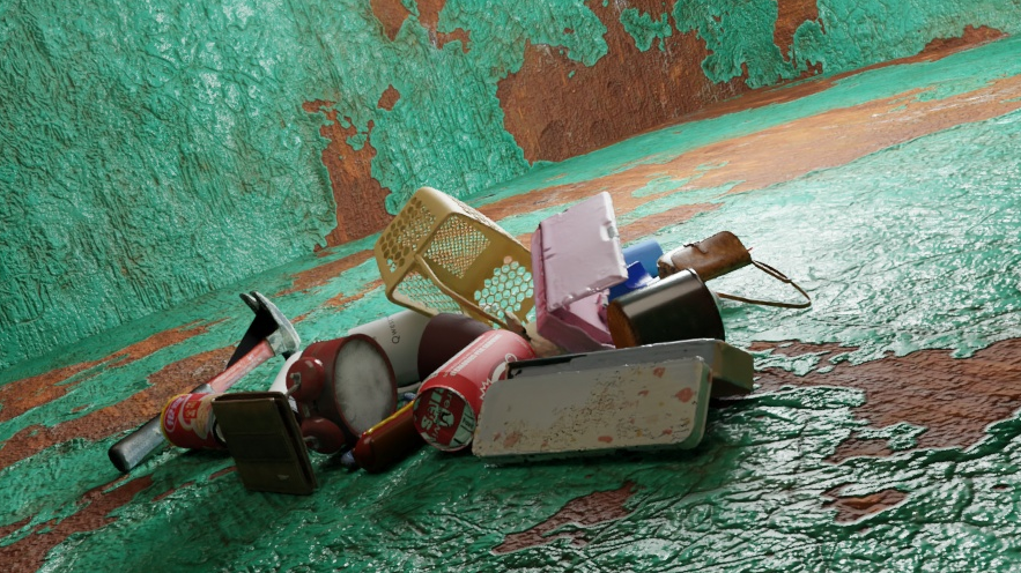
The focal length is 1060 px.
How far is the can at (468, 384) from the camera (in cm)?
98.4
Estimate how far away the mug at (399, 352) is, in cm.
122.5
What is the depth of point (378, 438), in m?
1.037
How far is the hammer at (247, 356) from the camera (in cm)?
137.9
